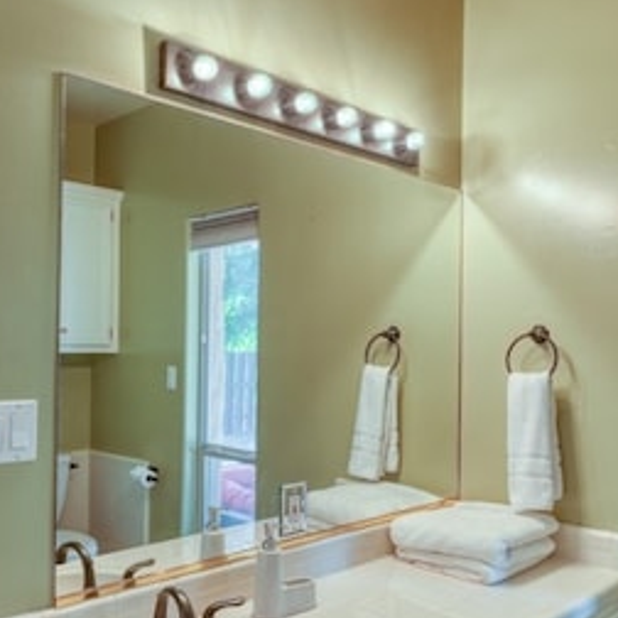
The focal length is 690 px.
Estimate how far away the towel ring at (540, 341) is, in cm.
210.5
